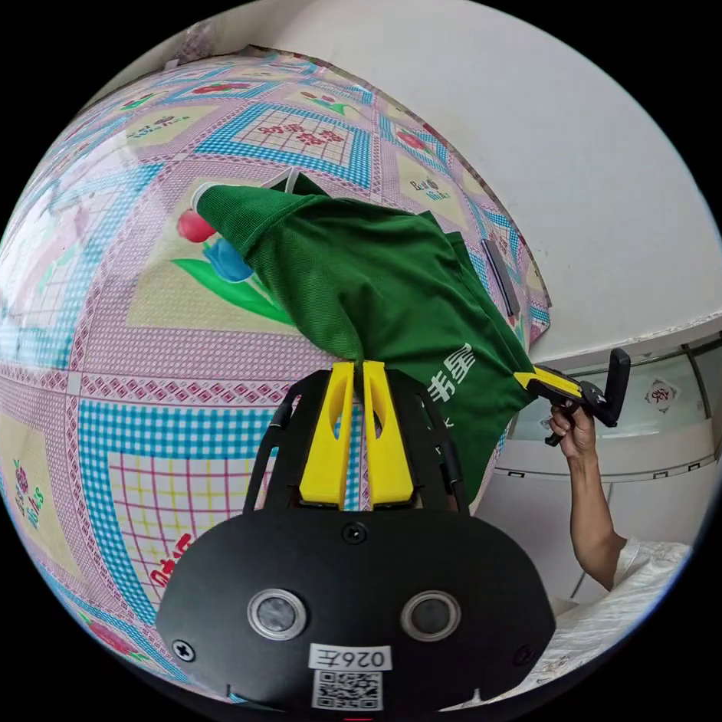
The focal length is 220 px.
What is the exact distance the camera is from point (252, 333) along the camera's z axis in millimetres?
137

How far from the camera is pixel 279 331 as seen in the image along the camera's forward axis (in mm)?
146

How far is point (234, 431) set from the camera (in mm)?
123

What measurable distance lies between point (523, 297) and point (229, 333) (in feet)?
1.884

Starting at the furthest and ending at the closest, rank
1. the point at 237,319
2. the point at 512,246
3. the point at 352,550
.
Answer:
the point at 512,246
the point at 237,319
the point at 352,550

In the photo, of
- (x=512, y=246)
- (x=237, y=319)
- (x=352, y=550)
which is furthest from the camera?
(x=512, y=246)

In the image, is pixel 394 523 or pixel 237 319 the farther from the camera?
pixel 237 319

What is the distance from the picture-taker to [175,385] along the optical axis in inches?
4.25

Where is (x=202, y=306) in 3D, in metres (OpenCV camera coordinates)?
(-0.109, -0.038, 0.122)

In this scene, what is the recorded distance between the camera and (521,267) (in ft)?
1.508

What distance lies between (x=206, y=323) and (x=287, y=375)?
0.068m

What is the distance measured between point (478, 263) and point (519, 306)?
147mm

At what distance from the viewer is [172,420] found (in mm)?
104

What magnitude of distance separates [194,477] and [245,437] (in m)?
0.049

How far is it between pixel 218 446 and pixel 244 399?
0.037m

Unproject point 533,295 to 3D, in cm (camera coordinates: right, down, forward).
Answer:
(49.1, -19.0, 47.9)

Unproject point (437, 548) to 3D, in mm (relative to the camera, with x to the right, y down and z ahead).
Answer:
(20, 48, 40)

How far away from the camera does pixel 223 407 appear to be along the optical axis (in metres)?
0.122

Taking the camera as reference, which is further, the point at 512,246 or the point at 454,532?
the point at 512,246

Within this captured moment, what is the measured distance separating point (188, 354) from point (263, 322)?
5.7 centimetres

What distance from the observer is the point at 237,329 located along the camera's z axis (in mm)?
132

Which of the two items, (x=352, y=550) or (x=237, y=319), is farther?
(x=237, y=319)

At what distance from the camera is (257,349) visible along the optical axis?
5.40 inches
